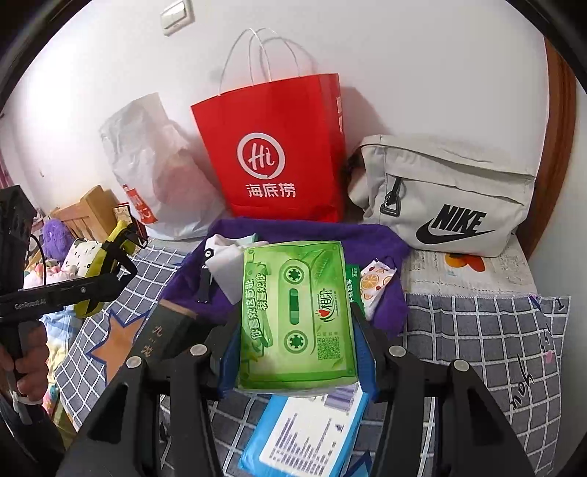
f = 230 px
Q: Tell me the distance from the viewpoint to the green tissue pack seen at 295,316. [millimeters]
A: 94mm from the camera.
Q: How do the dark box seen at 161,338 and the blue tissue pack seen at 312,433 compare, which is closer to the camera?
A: That's the blue tissue pack.
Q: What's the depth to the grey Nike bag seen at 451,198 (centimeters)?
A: Approximately 27.3cm.
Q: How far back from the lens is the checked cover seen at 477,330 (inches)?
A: About 9.0in from the camera.
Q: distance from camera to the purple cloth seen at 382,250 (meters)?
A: I'd estimate 0.328m.
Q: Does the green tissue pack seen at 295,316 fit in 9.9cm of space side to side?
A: Yes
